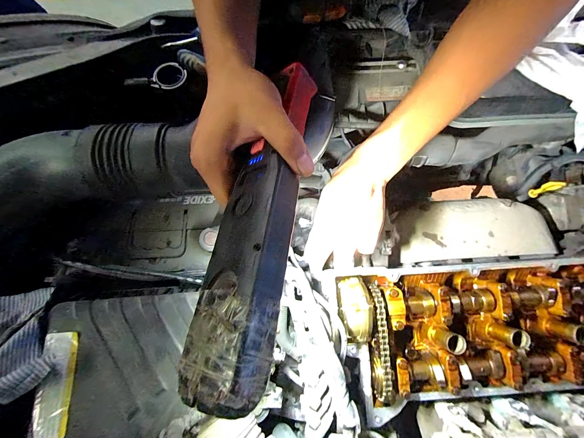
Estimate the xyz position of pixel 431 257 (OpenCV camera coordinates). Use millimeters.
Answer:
(254, 69, 485)

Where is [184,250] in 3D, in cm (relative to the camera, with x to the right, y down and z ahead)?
(-15.7, 4.5, 38.7)

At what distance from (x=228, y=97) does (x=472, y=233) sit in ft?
1.620

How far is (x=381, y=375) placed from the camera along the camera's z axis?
0.379 meters

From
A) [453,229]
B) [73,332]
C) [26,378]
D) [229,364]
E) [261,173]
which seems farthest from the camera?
[453,229]

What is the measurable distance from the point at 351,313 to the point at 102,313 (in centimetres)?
30.5

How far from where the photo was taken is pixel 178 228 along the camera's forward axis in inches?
15.62

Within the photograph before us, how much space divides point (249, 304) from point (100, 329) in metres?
0.232

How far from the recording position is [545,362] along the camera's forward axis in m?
0.406

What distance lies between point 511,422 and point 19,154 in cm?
73.1

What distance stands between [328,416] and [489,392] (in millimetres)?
257

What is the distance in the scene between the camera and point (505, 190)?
2.525 ft

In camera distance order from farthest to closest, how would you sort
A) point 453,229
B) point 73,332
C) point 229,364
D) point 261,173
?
point 453,229, point 73,332, point 261,173, point 229,364

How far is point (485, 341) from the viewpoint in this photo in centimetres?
42.2

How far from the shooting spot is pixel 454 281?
17.94 inches

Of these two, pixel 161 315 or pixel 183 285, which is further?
pixel 183 285

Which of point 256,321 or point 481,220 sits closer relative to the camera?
point 256,321

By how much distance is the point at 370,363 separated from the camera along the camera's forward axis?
0.402m

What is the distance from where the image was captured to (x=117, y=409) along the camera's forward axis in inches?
10.43

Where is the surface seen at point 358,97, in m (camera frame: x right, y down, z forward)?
(0.108, -0.198, 0.433)

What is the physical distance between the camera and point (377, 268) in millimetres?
420

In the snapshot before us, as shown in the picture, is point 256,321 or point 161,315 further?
point 161,315

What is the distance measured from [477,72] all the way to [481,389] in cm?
44.1
